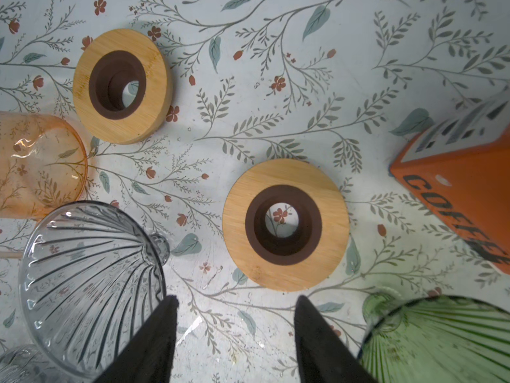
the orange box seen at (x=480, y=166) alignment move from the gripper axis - right 125 millimeters and up 44 millimeters
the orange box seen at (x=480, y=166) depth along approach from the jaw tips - 40 millimeters
